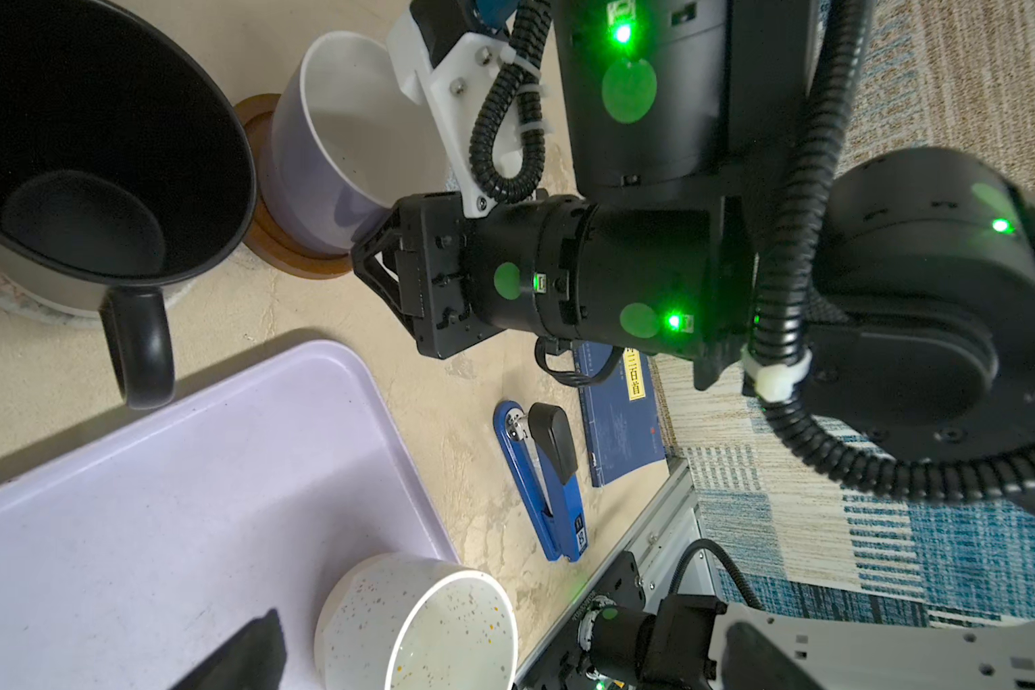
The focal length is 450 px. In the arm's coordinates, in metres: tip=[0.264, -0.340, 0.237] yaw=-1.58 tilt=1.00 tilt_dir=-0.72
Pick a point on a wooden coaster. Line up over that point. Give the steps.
Wooden coaster: at (267, 238)
Going straight down, the gripper lands at: (219, 561)
Offset right in the image ≈ 0.001 m
Offset up in the image ≈ 0.172 m
Image right, in the arm's axes = (cos(yaw), sin(yaw)) = (cos(-1.58), sin(-1.58)) = (-0.009, -1.000)
Image up, in the arm's axes = (-sin(yaw), cos(yaw)) = (1.000, -0.009)
Move = offset right * image right + offset up * image up = 0.001 * (-0.009, -1.000) + 0.172 * (1.000, -0.009) = (0.172, -0.003) m
Goal = tip + move = (0.264, -0.340) + (0.172, -0.003) = (0.436, -0.343) m
Length of the move = sqrt(0.172^2 + (-0.003)^2) = 0.172 m
Lined up before moving (within 0.02 m)? 0.172 >= 0.02, so no
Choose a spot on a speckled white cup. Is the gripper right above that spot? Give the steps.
Speckled white cup: at (447, 607)
Going straight down, the gripper lands at: (219, 561)
Offset right in the image ≈ 0.115 m
Offset up in the image ≈ -0.031 m
Image right, in the arm's axes = (cos(yaw), sin(yaw)) = (cos(-1.58), sin(-1.58)) = (-0.009, -1.000)
Image up, in the arm's axes = (-sin(yaw), cos(yaw)) = (1.000, -0.009)
Move = offset right * image right + offset up * image up = 0.115 * (-0.009, -1.000) + (-0.031) * (1.000, -0.009) = (-0.032, -0.115) m
Goal = tip + move = (0.264, -0.340) + (-0.032, -0.115) = (0.232, -0.455) m
Length of the move = sqrt((-0.032)^2 + (-0.115)^2) = 0.119 m
Lined up (within 0.02 m)? 0.119 >= 0.02, so no
